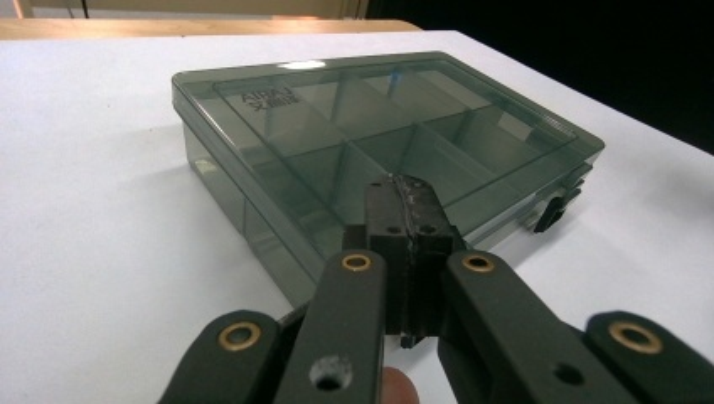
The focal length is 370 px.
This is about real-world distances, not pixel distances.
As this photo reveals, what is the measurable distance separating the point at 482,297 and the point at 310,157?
9.7 cm

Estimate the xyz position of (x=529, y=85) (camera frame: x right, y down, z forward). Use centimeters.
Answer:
(20.1, -13.6, 42.4)

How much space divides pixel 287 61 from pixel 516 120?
0.641 ft

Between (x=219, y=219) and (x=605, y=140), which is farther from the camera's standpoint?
(x=605, y=140)

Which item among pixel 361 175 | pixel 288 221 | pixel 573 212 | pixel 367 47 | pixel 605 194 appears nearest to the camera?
pixel 288 221

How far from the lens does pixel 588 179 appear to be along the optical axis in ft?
0.919

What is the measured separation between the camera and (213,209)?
17.0 cm

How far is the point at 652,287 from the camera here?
0.201m

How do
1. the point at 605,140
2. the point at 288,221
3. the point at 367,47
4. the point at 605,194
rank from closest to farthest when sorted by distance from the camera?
the point at 288,221
the point at 605,194
the point at 605,140
the point at 367,47

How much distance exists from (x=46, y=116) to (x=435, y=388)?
230mm

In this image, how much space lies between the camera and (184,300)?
0.133 metres

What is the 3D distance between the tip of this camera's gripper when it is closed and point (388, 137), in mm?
75

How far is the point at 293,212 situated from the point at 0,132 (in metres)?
0.168

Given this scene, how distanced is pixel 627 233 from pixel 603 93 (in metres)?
0.823

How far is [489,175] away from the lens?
0.532ft

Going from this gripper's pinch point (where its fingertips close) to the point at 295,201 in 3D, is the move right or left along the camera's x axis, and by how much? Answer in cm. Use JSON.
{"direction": "left", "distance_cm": 3.0}

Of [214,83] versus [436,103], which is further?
[436,103]

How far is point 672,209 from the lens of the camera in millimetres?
275

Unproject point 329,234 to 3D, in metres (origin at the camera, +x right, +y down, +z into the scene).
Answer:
(-0.008, 0.010, 0.111)

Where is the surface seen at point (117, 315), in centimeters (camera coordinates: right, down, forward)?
(-8.2, 3.9, 12.4)

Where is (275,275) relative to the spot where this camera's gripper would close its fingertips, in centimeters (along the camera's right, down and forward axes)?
(-4.2, 2.7, 3.3)

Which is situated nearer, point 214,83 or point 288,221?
point 288,221

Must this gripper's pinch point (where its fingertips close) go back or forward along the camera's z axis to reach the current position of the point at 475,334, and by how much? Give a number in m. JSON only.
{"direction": "back", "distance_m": 0.053}

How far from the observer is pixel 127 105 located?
216mm

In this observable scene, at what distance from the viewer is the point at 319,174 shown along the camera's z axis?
136 millimetres

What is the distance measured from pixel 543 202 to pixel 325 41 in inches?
11.23

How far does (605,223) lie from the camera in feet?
0.782
